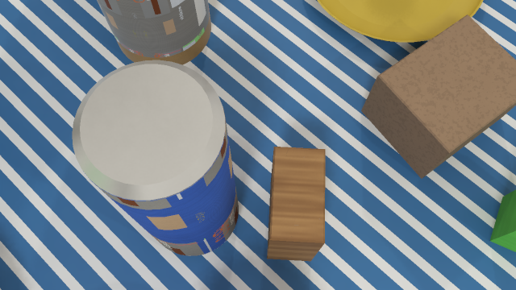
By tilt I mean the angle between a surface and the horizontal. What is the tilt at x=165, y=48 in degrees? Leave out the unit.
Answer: 90
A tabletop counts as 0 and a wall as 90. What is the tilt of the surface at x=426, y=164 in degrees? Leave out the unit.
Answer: 90
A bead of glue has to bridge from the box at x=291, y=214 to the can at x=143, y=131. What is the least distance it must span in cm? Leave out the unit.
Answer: 1.8
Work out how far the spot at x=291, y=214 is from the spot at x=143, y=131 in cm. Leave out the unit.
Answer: 9.0
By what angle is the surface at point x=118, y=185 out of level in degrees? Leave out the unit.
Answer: 44
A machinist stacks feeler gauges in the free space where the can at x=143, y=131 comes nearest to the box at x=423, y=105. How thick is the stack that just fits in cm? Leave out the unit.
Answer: 9.8
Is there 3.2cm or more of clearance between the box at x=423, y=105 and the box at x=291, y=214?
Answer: yes
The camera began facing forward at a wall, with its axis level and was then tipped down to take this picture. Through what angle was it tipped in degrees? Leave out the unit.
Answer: 69
